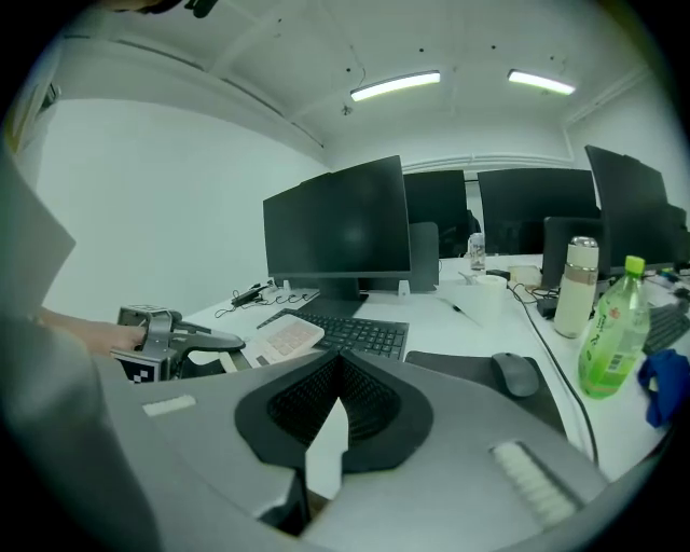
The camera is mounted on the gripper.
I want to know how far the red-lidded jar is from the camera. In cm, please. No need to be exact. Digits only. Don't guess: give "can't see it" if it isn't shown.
can't see it
Find the depth of the calculator. In cm, please. No need to be exact. Digits only. Don't guess: give "can't see it" if it isn't shown.
23
how far is it the spot at pixel 414,231 to the spot at pixel 261,341
In cm, please. No need to be exact. Digits only.
50
